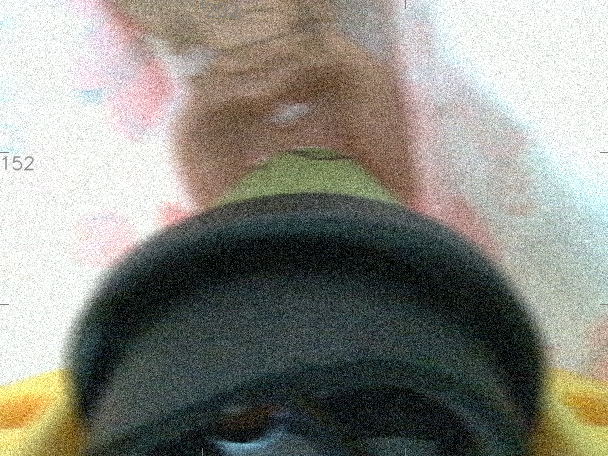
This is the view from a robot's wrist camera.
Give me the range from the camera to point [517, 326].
Close to 6.4cm.
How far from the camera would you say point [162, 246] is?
6.3cm or so.
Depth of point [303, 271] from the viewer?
I'd estimate 6.2cm.
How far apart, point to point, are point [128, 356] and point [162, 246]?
Roughly 2.0cm.
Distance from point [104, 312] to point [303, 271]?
The distance is about 3.6cm.
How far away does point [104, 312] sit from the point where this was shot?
6.5cm.
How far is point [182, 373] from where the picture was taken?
Its depth is about 5.3cm.
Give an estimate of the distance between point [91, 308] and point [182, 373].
Close to 2.4cm.
